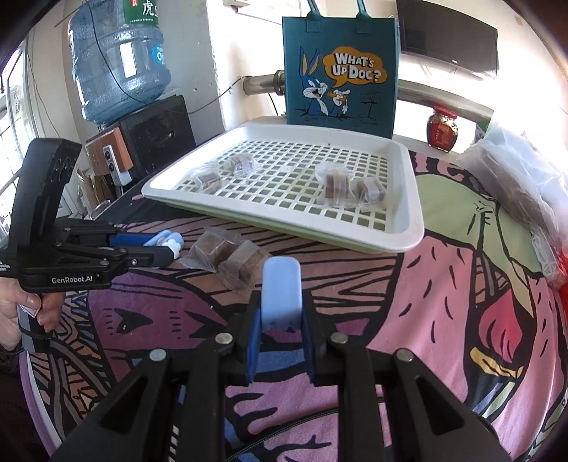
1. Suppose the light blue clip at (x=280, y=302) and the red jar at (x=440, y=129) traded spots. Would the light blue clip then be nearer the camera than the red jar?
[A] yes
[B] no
[B]
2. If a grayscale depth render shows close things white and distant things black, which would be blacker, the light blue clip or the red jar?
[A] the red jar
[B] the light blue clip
[A]
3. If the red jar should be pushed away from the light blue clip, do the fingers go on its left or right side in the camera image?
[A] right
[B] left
[B]
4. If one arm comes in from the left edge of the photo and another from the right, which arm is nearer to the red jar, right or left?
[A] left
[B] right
[B]
